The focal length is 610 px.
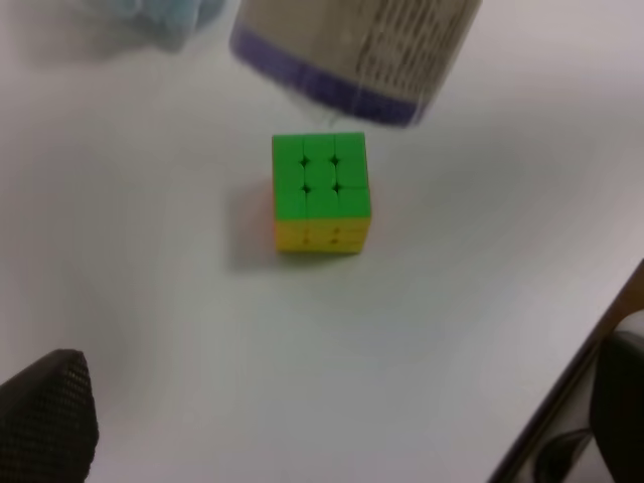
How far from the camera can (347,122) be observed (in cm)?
43.1

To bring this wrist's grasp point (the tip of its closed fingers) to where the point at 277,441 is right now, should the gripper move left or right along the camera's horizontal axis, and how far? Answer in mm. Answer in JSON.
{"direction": "left", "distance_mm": 31}

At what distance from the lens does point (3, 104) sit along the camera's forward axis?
0.425 meters

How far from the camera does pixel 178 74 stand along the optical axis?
17.27 inches

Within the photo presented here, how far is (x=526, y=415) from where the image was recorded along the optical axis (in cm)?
36.1

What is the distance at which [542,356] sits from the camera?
37.4cm

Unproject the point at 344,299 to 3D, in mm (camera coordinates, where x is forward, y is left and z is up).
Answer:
(383, -12, -35)

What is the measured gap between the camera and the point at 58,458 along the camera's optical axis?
10.5cm

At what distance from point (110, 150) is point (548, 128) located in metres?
0.302

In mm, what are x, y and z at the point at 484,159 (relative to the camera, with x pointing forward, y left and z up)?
(423, -110, 57)

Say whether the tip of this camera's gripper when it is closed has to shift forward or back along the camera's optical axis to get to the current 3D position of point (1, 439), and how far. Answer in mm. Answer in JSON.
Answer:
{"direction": "back", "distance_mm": 30}

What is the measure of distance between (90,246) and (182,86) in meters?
0.131

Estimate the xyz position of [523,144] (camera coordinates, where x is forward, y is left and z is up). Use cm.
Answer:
(42.8, -13.8, 6.9)

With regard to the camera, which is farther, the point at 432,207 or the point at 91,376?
the point at 432,207

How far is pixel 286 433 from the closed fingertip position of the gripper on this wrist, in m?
0.248

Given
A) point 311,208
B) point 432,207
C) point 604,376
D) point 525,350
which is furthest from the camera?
point 432,207

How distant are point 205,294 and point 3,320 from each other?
0.393 ft

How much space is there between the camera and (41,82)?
432 millimetres

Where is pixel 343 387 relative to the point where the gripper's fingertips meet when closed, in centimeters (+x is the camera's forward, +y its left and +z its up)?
(24.3, -0.7, -5.8)

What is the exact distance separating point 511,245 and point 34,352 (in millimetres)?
301

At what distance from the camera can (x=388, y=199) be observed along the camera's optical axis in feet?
1.342

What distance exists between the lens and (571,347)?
377 mm

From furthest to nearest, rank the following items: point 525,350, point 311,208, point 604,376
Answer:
point 525,350, point 311,208, point 604,376

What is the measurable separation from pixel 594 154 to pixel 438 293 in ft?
0.501

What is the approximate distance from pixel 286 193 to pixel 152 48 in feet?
0.598

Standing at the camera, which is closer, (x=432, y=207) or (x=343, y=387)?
(x=343, y=387)

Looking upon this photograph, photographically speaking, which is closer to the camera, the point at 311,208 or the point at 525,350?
the point at 311,208
